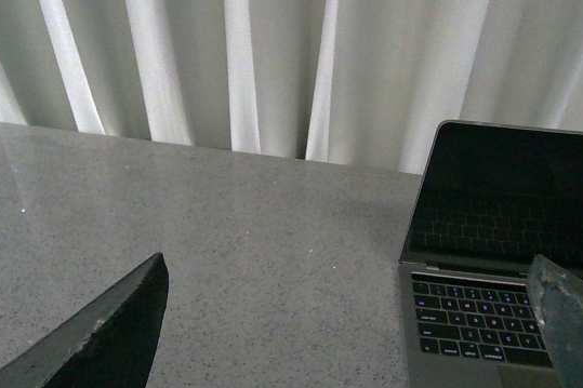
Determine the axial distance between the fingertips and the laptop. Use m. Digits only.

0.200

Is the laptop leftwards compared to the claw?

nope

